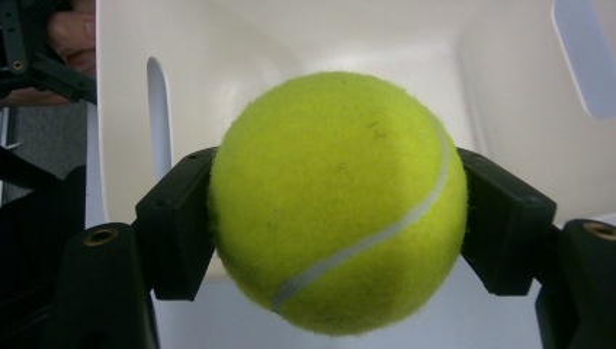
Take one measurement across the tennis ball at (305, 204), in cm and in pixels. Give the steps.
True size: about 6.4 cm
Edge pixels: (209, 204), (465, 204)
Size in the image = 465 - 209 = 256 px
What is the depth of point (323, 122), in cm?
7.2
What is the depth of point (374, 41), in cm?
28.6
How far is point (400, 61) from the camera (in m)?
0.29
